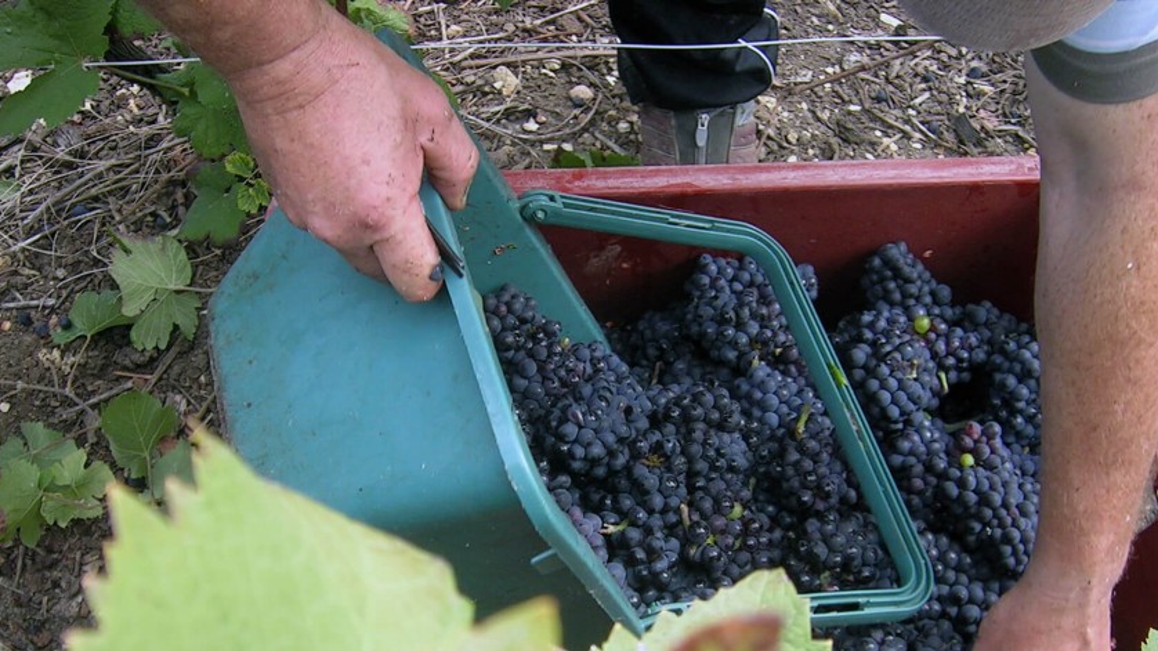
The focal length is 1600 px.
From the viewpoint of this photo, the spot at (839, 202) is 105.9 centimetres away.
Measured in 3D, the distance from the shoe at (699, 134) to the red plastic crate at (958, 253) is 27.9 centimetres.
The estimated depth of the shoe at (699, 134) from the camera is 129.0 centimetres.
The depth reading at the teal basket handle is 99.3 centimetres.
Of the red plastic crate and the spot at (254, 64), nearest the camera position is the spot at (254, 64).
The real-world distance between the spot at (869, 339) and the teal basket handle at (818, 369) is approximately 7.5 centimetres.
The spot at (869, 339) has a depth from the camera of 105.0 centimetres.
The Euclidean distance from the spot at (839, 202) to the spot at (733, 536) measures 25.0 centimetres.
